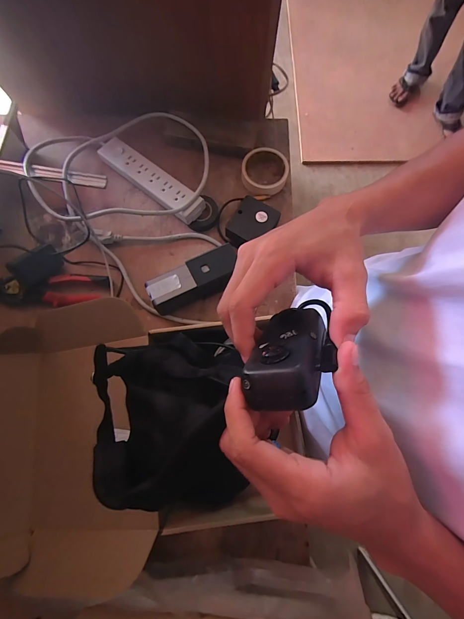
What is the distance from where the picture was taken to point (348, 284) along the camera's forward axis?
20.5 cm

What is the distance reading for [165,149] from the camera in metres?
0.591

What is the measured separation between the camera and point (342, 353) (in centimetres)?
18.7

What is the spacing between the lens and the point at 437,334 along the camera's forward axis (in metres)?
0.219

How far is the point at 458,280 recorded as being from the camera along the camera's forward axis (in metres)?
0.200

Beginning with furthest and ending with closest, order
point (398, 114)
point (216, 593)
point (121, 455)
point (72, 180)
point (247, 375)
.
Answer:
point (398, 114), point (72, 180), point (216, 593), point (121, 455), point (247, 375)

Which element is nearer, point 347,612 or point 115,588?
point 115,588

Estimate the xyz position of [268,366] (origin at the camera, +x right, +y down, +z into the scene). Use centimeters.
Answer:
(2.3, 3.7, 18.7)

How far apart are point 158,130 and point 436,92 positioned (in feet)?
6.319

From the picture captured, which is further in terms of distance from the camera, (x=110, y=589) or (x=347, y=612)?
(x=347, y=612)

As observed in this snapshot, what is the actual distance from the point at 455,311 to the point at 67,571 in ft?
1.674

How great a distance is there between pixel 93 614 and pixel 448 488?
1.538 ft

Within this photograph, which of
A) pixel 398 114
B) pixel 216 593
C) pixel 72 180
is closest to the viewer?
pixel 216 593

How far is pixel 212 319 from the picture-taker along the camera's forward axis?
0.517 m

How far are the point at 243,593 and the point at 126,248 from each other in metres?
0.561

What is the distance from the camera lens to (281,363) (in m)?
0.185

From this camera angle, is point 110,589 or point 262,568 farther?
point 262,568

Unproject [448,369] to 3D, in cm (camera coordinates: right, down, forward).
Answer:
(14.9, 4.2, 20.1)

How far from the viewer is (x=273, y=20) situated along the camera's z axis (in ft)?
1.735

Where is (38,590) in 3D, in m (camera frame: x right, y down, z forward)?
(-0.233, 0.338, 0.351)

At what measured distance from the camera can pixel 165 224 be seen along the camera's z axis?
1.826 feet

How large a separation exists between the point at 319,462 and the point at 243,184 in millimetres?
520

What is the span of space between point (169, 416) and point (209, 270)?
25.4 centimetres
